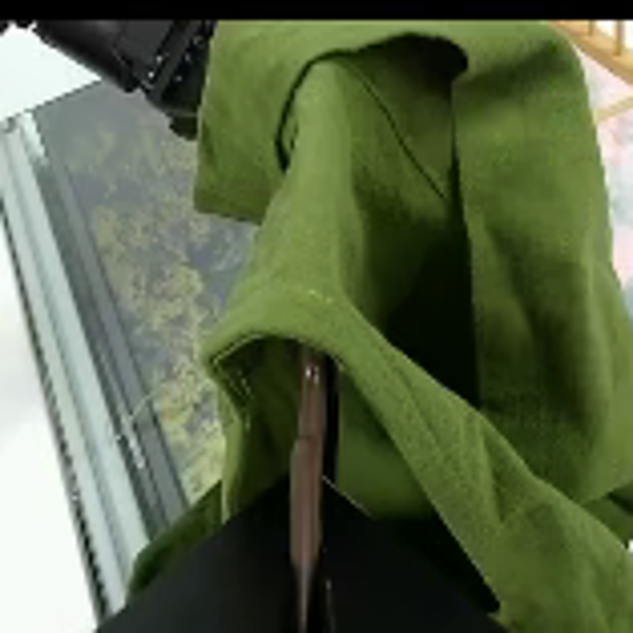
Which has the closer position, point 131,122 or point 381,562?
point 381,562

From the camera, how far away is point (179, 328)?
73.4cm

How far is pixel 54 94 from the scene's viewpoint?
3.731ft

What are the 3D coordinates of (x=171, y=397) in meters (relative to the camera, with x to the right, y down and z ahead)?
(-0.107, 0.059, 0.678)

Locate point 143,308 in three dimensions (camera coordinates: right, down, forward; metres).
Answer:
(-0.143, -0.007, 0.765)

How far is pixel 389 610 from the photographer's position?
105 millimetres

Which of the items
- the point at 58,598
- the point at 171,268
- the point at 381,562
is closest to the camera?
the point at 381,562

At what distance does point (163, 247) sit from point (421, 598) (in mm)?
736

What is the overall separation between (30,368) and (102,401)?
0.291ft

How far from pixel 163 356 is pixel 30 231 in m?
0.266

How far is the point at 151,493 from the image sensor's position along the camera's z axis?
614 mm

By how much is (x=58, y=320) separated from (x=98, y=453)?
0.563ft

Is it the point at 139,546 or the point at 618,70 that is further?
the point at 618,70

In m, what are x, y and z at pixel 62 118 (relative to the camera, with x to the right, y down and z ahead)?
(-0.284, -0.220, 1.056)

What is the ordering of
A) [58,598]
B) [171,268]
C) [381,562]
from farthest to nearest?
1. [171,268]
2. [58,598]
3. [381,562]

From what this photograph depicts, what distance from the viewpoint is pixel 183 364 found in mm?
701

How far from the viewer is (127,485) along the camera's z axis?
623mm

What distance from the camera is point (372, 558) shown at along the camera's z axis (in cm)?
11.9

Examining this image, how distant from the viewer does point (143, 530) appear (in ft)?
1.942

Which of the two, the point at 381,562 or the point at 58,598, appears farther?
the point at 58,598

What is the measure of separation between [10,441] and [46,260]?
22.3 cm

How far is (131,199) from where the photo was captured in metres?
0.893

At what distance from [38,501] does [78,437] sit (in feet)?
0.194
